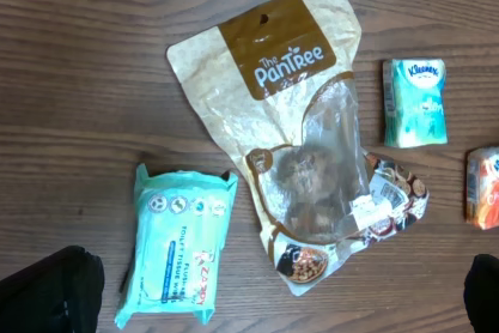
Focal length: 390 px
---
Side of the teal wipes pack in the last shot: right.
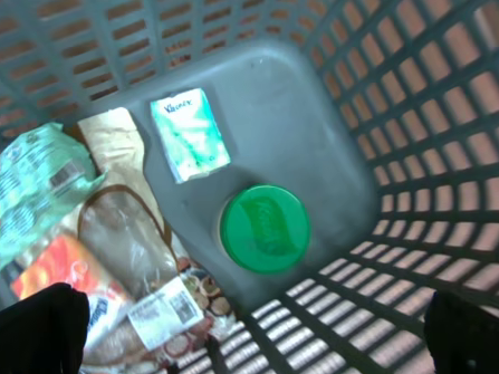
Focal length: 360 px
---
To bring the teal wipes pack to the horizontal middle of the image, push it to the right.
